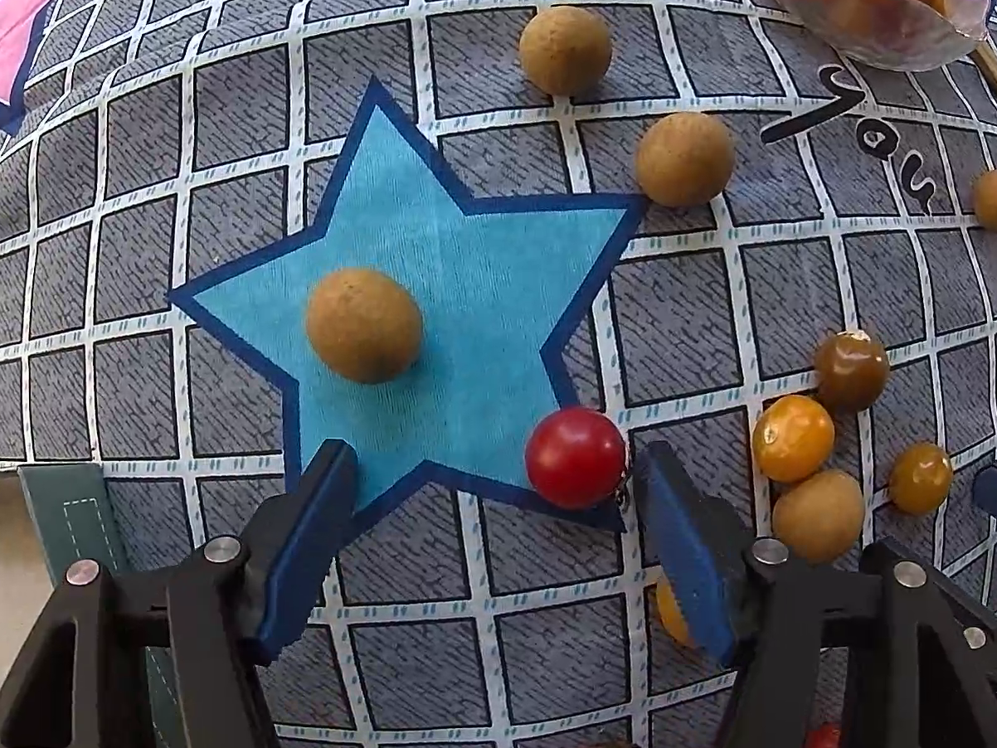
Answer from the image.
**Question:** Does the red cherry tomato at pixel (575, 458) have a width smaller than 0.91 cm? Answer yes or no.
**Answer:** No.

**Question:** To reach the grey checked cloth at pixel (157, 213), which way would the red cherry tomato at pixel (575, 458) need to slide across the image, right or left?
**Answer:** Left.

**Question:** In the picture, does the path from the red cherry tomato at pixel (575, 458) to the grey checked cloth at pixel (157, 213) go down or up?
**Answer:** Up.

